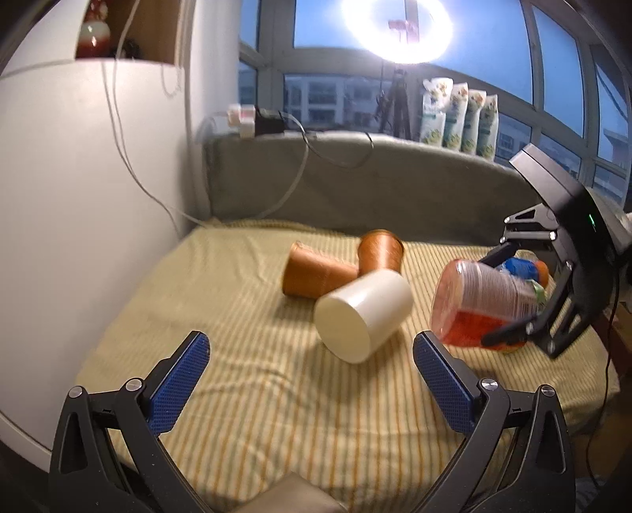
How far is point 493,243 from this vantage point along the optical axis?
0.501 m

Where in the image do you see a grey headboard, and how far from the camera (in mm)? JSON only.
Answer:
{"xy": [395, 186], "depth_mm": 469}

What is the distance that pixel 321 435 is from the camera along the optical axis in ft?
0.545

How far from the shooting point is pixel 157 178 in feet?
1.282

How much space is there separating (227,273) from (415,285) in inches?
11.35

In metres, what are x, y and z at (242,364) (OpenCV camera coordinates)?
(-0.071, 0.104, 0.226)

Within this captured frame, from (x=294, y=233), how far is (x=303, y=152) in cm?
16.5

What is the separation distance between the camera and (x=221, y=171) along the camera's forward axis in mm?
491

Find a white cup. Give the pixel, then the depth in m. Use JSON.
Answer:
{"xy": [365, 316], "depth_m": 0.202}

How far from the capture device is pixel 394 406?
0.188 meters

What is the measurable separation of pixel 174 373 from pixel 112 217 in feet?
1.207

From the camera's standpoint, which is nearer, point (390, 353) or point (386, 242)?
point (390, 353)

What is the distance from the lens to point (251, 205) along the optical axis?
1.713 ft

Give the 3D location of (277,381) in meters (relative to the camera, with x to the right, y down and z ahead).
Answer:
(-0.033, 0.114, 0.213)

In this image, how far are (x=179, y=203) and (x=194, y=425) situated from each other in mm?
471

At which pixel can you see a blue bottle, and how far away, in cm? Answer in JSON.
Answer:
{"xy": [520, 266], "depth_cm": 28.8}

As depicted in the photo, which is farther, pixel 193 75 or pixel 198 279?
pixel 193 75

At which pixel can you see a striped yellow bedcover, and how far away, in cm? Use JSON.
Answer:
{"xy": [245, 355], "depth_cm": 23.7}

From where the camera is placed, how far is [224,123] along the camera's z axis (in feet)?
1.940

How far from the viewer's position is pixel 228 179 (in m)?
0.499

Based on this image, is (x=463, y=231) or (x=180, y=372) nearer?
(x=180, y=372)

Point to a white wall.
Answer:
(79,197)
